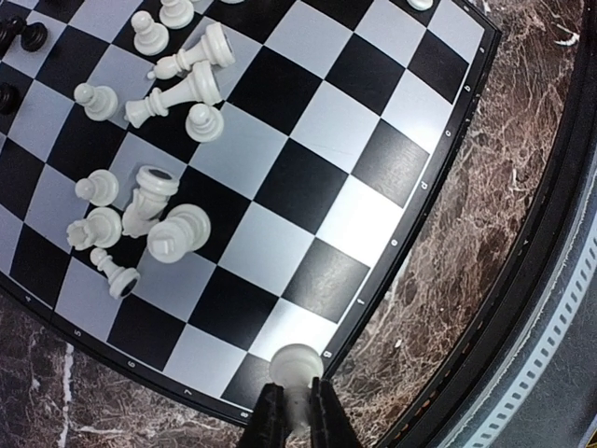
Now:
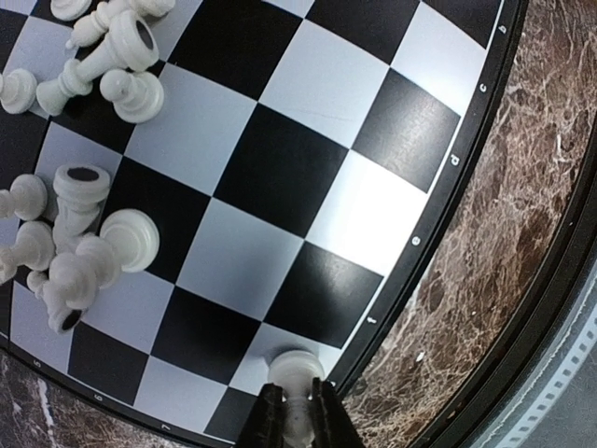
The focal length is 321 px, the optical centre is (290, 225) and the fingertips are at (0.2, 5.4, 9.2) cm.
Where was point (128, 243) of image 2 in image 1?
[191, 227]
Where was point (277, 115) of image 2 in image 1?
[301, 147]
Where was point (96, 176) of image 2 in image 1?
[169, 177]
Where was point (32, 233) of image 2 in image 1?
[105, 216]
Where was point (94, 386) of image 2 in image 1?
[130, 353]
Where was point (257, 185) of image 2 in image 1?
[285, 195]
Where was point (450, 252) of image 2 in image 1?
[421, 257]
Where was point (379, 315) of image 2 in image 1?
[366, 298]
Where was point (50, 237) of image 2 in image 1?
[120, 221]
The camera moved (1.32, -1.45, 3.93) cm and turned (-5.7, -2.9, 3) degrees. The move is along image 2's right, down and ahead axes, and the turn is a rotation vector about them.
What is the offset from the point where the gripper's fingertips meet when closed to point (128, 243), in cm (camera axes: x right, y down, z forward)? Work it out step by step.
Same point in image 1: (191, 227)
Lens distortion: too large to triangulate
Estimated depth ≈ 8.4 cm
Right of the camera ≈ -4.7 cm
Down from the camera ≈ 0.5 cm
From the fingertips = (right, down, depth) − fingertips = (-4.7, 0.5, 8.4) − (0.2, 5.4, 9.2) = (-4.9, -4.9, -0.8) cm
Is that point where the fingertips would close? no
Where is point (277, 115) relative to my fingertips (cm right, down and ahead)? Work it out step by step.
Same point in image 1: (301, 147)
Lens distortion: small
Corrected for the turn = (301, 147) rotated by (5.7, 2.9, -3) degrees = (313, 111)
Disparity in x = 313 − 277 = 36 px
Pixels from centre = 313 − 290 = 23 px
Depth = (focal length × move right − pixels from centre × move ahead) ÷ disparity = (321 × 1.32 − 23 × 3.93) ÷ 36 = (423.72 − 90.39) ÷ 36 = 333.33 ÷ 36 = 9.3 cm
Right of the camera = (x − centre x) × depth ÷ focal length = (277 − 290) × 9.3 ÷ 321 = -0.4 cm
Down from the camera = (y − centre y) × depth ÷ focal length = (115 − 225) × 9.3 ÷ 321 = -3.2 cm
From the fingertips = (right, down, depth) − fingertips = (-0.4, -3.2, 9.3) − (0.2, 5.4, 9.2) = (-0.6, -8.6, 0.1) cm
Is that point where the fingertips would close? no
